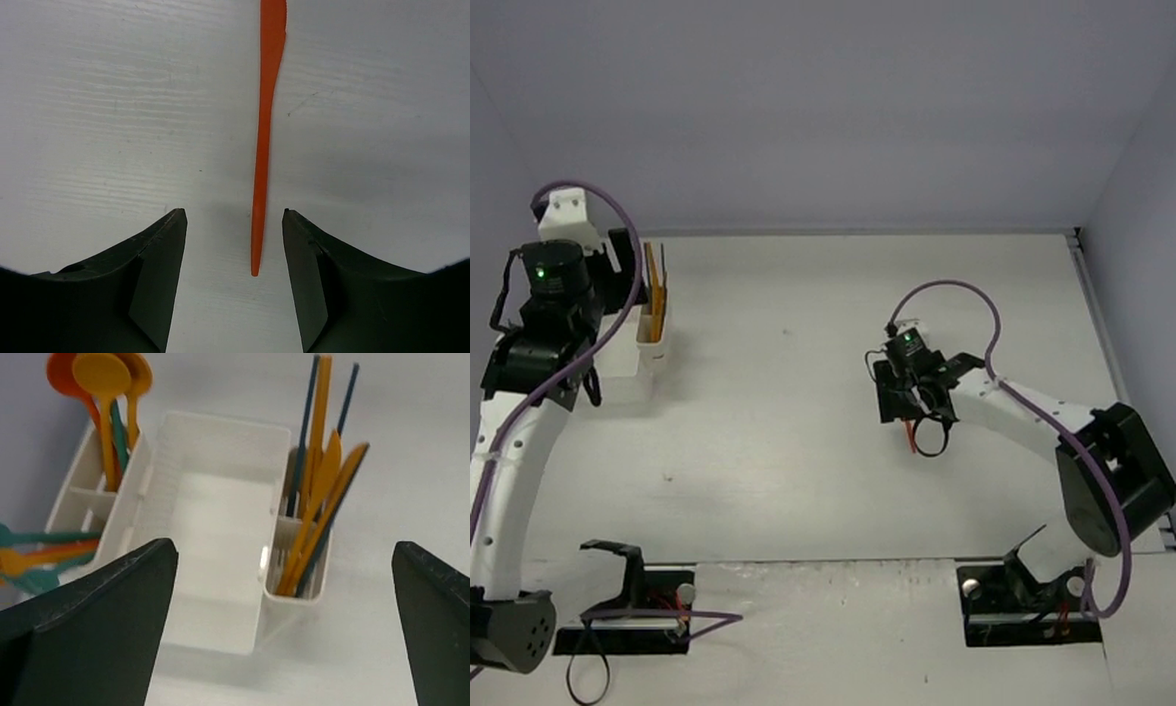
end effector tip to the containers at <223, 427> distance	0.306 metres
